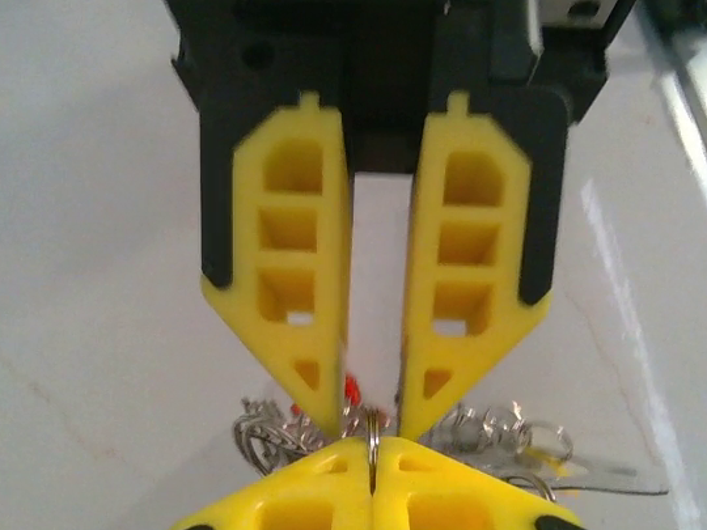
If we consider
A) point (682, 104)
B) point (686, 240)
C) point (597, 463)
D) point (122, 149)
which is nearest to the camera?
point (597, 463)

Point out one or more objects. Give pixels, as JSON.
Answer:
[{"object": "keyring", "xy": [373, 442]}]

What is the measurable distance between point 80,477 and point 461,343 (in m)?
0.274

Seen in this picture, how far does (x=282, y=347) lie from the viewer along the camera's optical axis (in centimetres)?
9.8

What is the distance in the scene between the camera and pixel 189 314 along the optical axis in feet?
1.000

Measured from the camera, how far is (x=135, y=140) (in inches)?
13.83

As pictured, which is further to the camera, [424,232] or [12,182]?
[12,182]

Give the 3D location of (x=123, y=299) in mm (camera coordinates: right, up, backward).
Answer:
(-139, -21, -315)

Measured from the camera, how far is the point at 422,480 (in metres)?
0.073

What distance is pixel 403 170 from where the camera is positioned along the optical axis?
146mm

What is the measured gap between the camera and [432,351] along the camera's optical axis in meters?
0.095

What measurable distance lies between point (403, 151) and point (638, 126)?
23.0 centimetres

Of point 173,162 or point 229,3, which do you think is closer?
point 229,3

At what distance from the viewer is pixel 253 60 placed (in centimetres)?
10.2

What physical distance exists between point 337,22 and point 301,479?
0.083 metres

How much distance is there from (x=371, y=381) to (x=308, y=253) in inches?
7.55

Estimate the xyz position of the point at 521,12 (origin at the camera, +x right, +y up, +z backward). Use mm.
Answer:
(31, 47, -95)

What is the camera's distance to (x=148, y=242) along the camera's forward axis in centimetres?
32.4
